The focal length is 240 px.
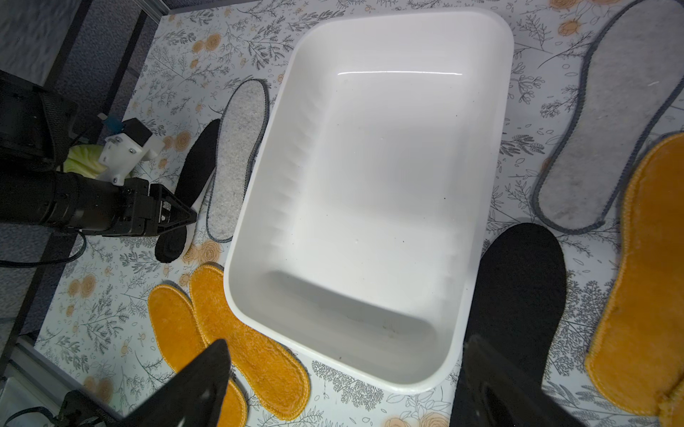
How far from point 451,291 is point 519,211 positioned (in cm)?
10.9

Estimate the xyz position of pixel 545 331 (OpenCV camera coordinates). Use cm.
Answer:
(18.9, 10.2, 22.4)

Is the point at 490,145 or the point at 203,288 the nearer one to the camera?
the point at 490,145

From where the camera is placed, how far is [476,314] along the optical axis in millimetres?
244

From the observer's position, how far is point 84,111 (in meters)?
0.516

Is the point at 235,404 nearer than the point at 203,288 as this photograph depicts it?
Yes

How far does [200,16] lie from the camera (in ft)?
1.692

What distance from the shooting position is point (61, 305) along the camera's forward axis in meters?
0.454

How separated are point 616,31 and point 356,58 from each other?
0.290m

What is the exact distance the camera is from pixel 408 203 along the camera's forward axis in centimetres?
29.0

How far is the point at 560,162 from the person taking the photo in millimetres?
252

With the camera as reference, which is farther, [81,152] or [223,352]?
[81,152]

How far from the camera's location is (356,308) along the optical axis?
284mm

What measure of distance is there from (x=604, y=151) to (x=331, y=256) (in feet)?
1.004

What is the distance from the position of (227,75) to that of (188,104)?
98 millimetres

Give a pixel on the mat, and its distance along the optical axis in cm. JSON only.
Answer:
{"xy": [111, 295], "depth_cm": 41.9}

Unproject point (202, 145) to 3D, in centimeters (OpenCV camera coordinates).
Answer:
(-24.9, -11.4, 42.1)

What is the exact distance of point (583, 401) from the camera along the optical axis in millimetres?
210
